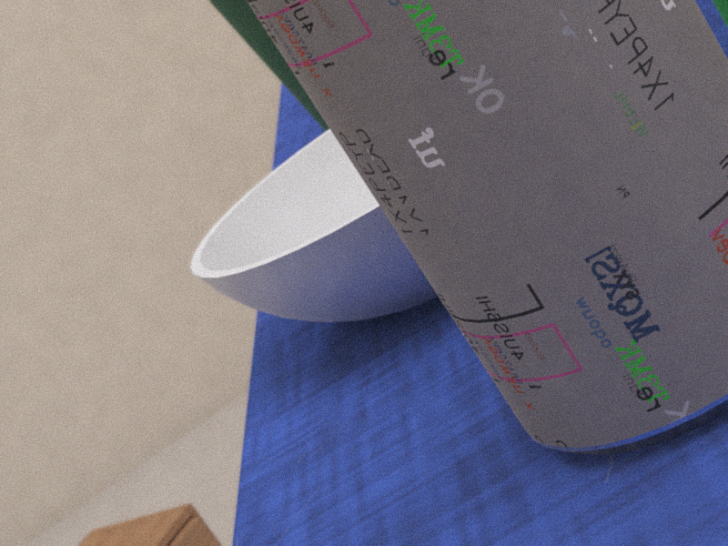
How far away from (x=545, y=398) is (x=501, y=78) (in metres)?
0.060

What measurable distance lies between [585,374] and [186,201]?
3.074 metres

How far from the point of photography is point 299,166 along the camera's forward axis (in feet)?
1.545

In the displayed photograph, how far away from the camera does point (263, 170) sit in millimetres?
3325

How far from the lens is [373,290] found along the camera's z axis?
382 mm

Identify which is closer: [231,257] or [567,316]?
[567,316]

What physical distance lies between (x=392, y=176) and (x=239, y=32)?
1.056 ft

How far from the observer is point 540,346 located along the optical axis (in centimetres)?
26.3

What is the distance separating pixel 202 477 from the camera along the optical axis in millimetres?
3089

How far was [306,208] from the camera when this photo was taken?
466 millimetres

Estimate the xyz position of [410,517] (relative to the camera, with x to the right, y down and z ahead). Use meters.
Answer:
(0.009, 0.047, 0.299)

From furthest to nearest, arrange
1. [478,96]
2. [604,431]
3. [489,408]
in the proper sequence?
[489,408]
[604,431]
[478,96]

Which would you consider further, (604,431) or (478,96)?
(604,431)

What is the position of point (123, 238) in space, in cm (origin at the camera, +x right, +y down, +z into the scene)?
(-51.3, -7.3, 328.9)

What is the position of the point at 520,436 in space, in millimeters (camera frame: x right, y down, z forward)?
(31, 32, 302)

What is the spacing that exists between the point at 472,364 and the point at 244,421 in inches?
114.87

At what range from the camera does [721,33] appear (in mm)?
466

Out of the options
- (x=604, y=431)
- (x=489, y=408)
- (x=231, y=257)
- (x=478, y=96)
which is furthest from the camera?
(x=231, y=257)

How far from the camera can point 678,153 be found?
0.250m

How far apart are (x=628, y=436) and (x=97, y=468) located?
3.189 metres

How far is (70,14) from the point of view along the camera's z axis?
3.183m

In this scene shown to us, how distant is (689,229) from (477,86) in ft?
0.140
